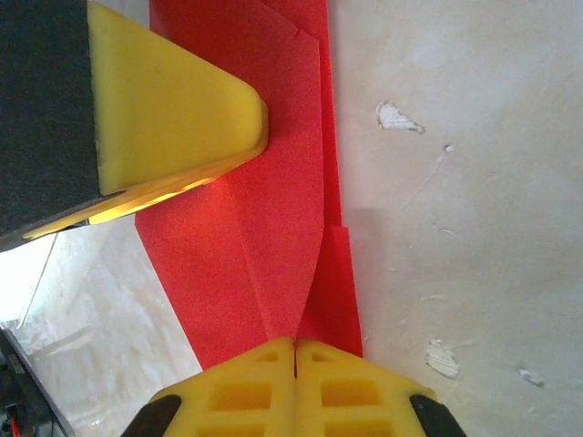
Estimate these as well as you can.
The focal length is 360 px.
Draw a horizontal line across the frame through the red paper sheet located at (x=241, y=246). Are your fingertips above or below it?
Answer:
In the frame, the fingertips are below the red paper sheet located at (x=241, y=246).
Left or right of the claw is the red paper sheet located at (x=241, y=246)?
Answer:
Hmm, left.
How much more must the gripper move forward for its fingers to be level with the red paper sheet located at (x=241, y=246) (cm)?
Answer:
It's 2.9 cm.
